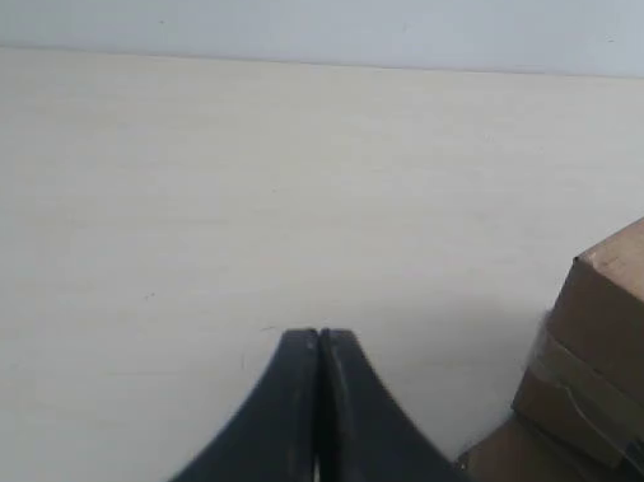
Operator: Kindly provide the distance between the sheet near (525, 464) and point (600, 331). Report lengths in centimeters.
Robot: 8.1 cm.
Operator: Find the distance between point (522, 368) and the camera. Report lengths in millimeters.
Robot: 361 mm.
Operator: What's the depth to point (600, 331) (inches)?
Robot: 10.6 in.
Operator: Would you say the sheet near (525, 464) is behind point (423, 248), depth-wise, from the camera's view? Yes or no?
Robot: No.
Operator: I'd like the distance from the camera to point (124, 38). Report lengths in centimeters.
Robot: 62.2 cm.
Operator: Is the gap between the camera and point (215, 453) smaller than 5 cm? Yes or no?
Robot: No.
